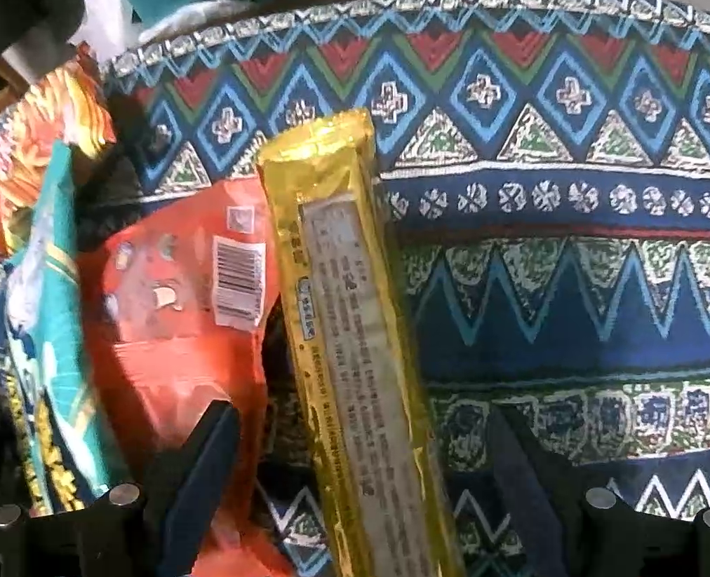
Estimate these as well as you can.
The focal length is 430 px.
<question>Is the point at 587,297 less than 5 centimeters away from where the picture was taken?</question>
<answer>nope</answer>
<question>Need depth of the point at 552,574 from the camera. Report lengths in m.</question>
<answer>Looks like 0.062 meters.</answer>
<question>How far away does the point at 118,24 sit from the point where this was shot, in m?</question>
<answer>Approximately 0.267 meters.</answer>
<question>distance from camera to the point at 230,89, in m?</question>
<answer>0.170 meters, roughly.</answer>
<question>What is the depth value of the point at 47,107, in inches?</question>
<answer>I'd estimate 5.7 inches.</answer>
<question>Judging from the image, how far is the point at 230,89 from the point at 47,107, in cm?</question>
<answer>About 8.6 centimeters apart.</answer>
